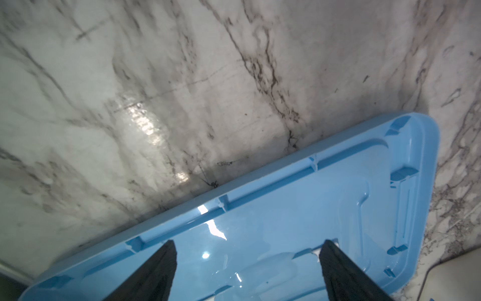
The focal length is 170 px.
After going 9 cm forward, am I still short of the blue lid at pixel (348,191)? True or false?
False
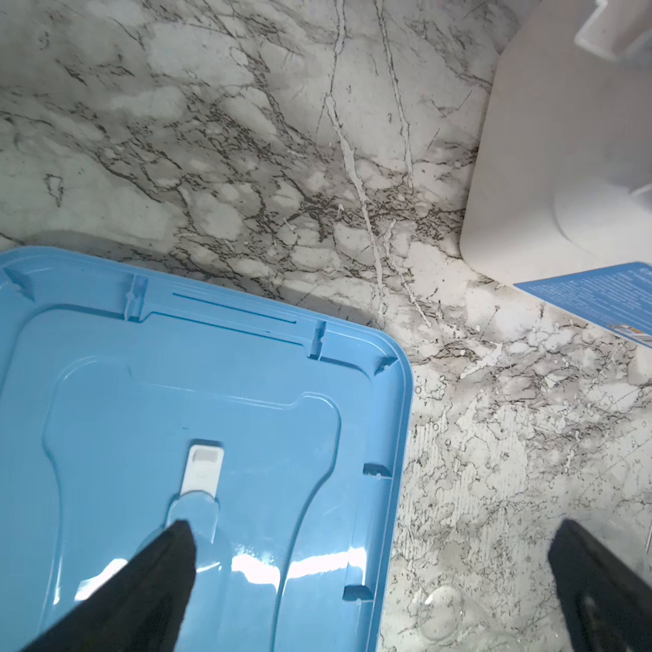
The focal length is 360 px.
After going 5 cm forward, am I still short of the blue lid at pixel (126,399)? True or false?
True
